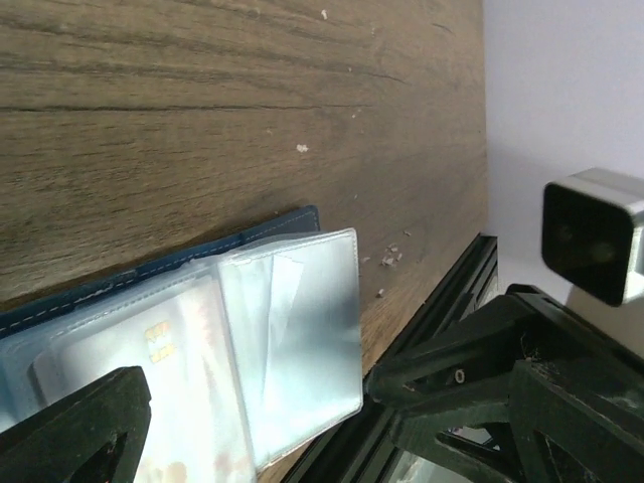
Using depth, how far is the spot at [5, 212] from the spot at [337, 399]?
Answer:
0.152 metres
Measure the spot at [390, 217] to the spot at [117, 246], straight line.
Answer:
0.211 metres
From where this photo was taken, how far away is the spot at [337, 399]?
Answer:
0.191 metres
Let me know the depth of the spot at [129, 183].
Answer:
0.124 metres
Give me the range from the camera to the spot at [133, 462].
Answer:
0.088 metres
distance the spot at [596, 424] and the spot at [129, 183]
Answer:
0.132 metres
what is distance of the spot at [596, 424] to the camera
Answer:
0.064 metres
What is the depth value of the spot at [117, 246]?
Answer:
0.121 metres
